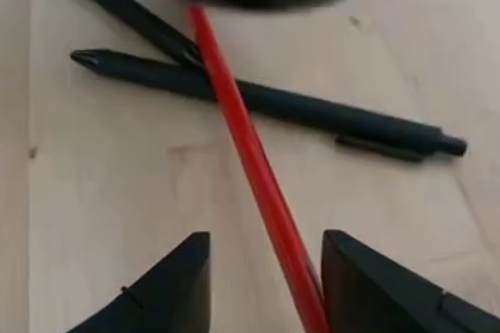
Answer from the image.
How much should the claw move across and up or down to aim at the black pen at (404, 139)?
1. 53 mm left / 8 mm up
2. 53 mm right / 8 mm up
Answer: 2
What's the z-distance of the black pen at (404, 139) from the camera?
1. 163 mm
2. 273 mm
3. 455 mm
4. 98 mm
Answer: 1
